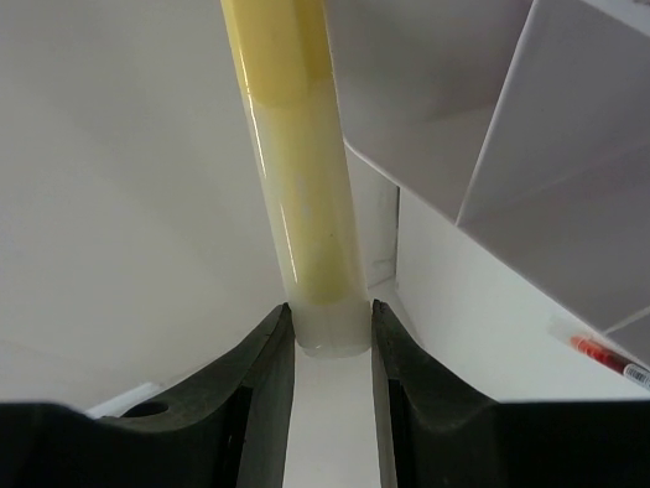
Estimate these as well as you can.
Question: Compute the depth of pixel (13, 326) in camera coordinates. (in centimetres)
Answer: about 63.3 cm

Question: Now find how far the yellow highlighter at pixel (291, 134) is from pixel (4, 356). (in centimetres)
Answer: about 73.3 cm

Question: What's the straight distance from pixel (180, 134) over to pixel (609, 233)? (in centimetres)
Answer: about 40.5 cm

